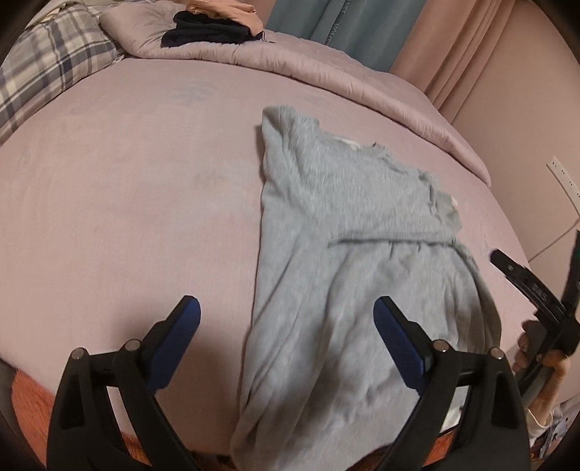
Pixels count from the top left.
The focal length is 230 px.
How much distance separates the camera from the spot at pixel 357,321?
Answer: The camera is 163 millimetres from the spot at pixel 357,321.
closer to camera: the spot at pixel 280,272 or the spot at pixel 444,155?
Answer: Pretty sure it's the spot at pixel 280,272.
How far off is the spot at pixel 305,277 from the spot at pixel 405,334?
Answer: Around 109 millimetres, point to point.
